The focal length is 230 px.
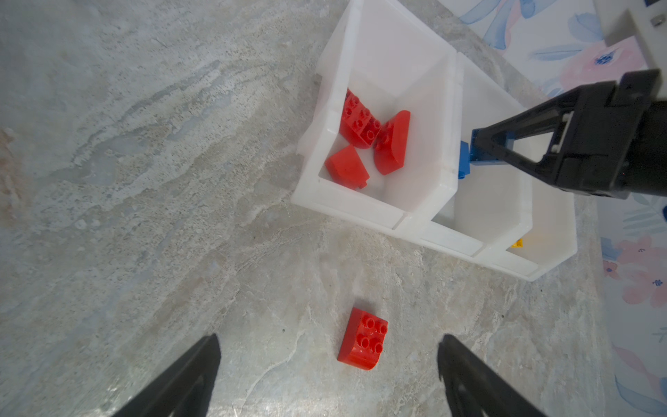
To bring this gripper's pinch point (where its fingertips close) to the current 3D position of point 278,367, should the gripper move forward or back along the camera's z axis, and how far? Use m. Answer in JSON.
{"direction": "forward", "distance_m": 0.104}

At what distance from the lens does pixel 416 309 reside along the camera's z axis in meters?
0.271

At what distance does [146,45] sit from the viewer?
188 millimetres

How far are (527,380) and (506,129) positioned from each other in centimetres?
35.5

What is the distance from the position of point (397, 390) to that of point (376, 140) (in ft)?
0.834

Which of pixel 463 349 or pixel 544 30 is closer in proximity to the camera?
pixel 463 349

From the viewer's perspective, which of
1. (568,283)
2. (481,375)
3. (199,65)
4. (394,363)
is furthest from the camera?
(568,283)

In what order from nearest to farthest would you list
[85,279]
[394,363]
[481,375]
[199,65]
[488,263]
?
[481,375], [85,279], [199,65], [394,363], [488,263]

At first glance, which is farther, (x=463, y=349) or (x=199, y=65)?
(x=199, y=65)

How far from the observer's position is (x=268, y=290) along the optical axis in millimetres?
203

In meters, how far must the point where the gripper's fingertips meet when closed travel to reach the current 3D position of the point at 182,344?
0.138

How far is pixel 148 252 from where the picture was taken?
0.560 ft

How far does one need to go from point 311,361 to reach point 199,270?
0.122 meters

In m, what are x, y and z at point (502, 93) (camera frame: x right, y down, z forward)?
(0.198, -0.128, 0.266)

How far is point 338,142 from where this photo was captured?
253 mm

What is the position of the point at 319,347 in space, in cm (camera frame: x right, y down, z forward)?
(-0.8, 11.5, 21.6)

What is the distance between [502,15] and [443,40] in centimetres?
30.9

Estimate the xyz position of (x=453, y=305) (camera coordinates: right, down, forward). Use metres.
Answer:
(0.161, 0.110, 0.299)

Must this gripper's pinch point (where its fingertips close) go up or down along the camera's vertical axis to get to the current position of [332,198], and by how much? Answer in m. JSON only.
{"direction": "up", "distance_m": 0.063}

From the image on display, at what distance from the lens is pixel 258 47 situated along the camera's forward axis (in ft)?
0.752

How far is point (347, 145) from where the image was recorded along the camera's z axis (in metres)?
0.257

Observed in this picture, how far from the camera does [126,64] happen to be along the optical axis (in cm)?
18.0

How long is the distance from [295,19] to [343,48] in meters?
0.120

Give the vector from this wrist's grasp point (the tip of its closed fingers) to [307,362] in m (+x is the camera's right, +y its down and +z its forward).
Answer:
(-0.018, 0.074, 0.116)

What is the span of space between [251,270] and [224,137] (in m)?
0.110

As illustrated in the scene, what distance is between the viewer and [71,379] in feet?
0.476

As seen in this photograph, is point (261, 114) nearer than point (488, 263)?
Yes
